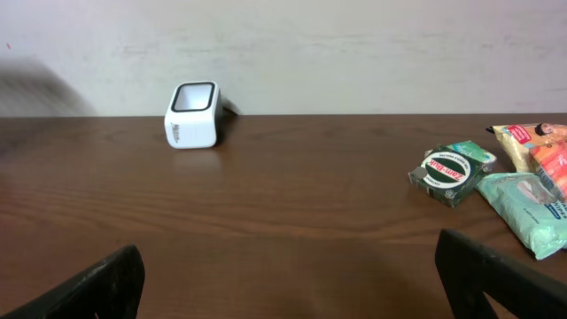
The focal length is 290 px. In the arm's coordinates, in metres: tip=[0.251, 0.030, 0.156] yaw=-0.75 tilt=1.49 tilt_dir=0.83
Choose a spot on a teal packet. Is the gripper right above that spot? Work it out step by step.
Teal packet: at (532, 212)
Where the gripper would land: below the picture
Gap right in the picture ≈ 0.249 m
Gap up in the picture ≈ 0.162 m
Picture right, in the arm's axes = (cos(yaw), sin(yaw)) = (cos(-0.75), sin(-0.75)) = (0.732, -0.682)
Picture up, in the arm's axes = (-sin(yaw), cos(yaw)) = (0.682, 0.732)
Move = gap right * picture right + gap up * picture up = 0.249 * (0.732, -0.682) + 0.162 * (0.682, 0.732) = (0.293, -0.051) m
Goal = tip + move = (0.251, 0.030) + (0.293, -0.051) = (0.544, -0.021) m
Distance to move = sqrt(0.293^2 + (-0.051)^2) = 0.297 m
Lined up (within 0.02 m)? 0.297 >= 0.02, so no
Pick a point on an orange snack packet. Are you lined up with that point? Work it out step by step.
Orange snack packet: at (547, 154)
Where the gripper would land: below the picture
Gap right in the picture ≈ 0.308 m
Gap up in the picture ≈ 0.232 m
Picture right, in the arm's axes = (cos(yaw), sin(yaw)) = (cos(-0.75), sin(-0.75)) = (0.732, -0.682)
Picture up, in the arm's axes = (-sin(yaw), cos(yaw)) = (0.682, 0.732)
Move = gap right * picture right + gap up * picture up = 0.308 * (0.732, -0.682) + 0.232 * (0.682, 0.732) = (0.384, -0.040) m
Goal = tip + move = (0.251, 0.030) + (0.384, -0.040) = (0.635, -0.010) m
Distance to move = sqrt(0.384^2 + (-0.040)^2) = 0.386 m
Lined up (within 0.02 m)? 0.386 >= 0.02, so no
